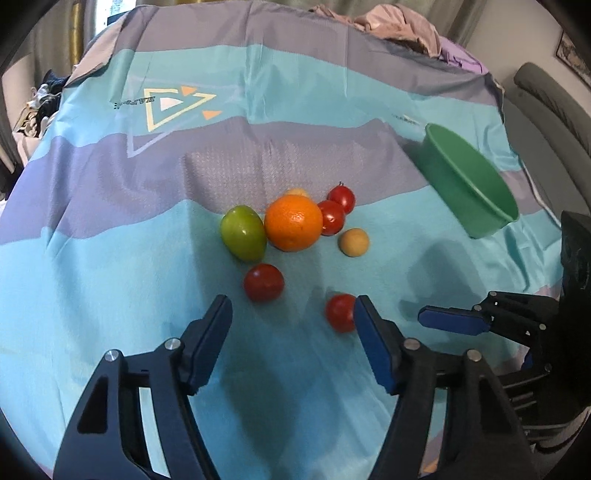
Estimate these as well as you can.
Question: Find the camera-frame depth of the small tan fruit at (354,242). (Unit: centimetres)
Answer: About 18.7 cm

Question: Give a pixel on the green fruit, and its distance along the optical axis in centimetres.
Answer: (243,232), 15.6 cm

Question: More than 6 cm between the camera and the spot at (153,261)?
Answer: Yes

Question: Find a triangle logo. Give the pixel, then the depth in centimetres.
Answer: (173,107), 27.1 cm

